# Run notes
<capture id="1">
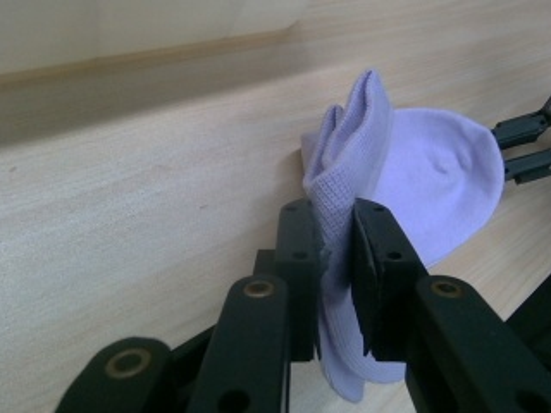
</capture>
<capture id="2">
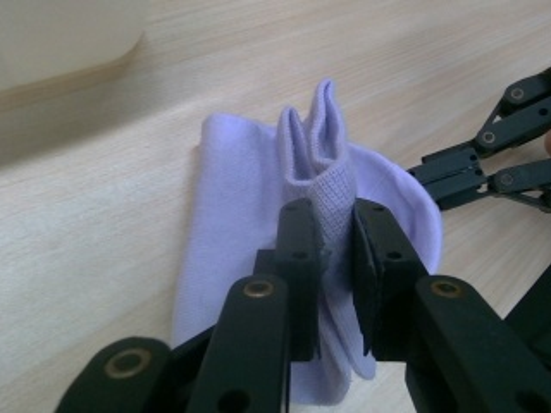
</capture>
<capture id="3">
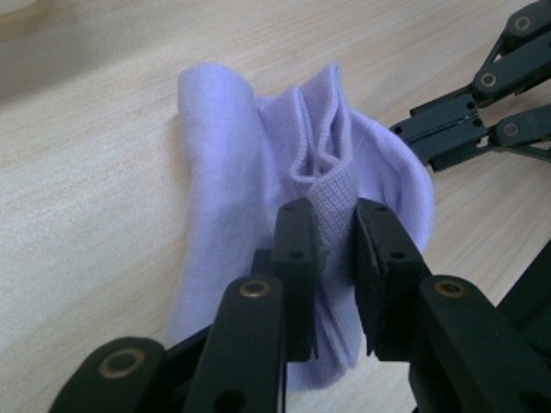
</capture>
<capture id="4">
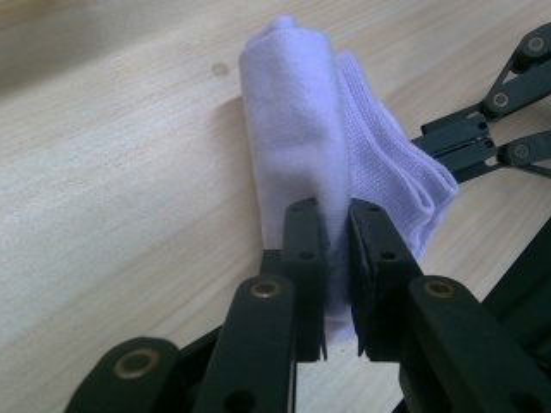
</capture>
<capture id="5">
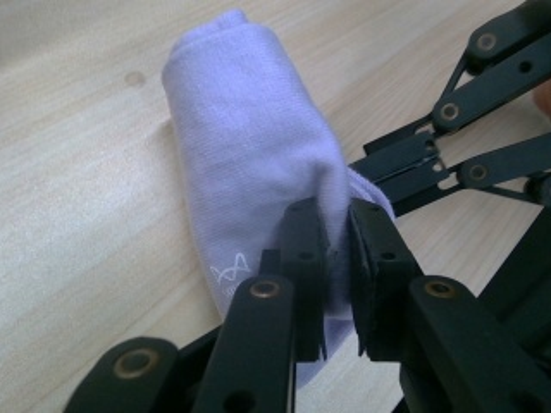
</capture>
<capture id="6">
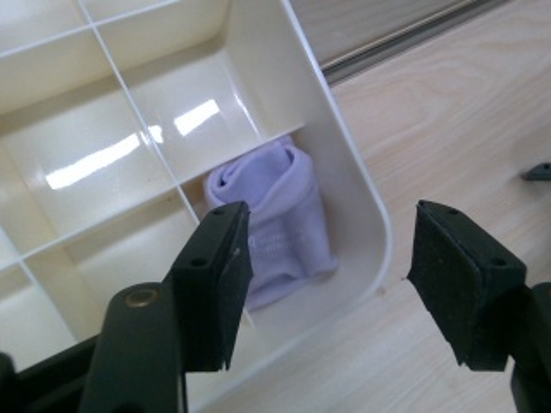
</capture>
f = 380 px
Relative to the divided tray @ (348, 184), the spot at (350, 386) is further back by 0.070 metres.
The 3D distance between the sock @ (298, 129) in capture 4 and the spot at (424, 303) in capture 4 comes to 0.050 metres.
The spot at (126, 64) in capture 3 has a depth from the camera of 0.135 metres.
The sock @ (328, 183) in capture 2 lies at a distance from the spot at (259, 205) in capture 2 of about 0.046 metres.
